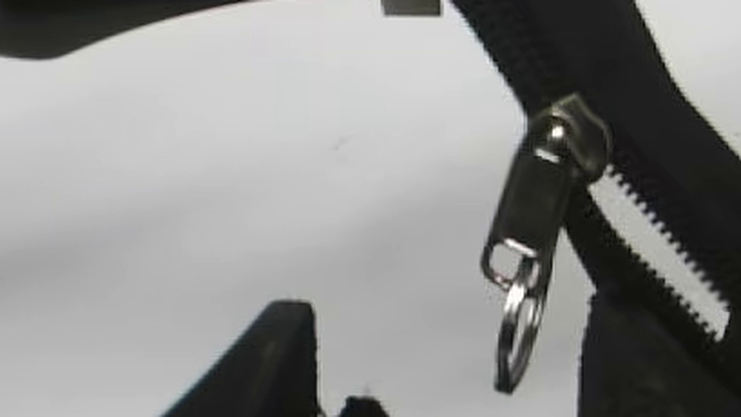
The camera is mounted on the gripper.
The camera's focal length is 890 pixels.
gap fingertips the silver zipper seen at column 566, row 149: 34 mm.
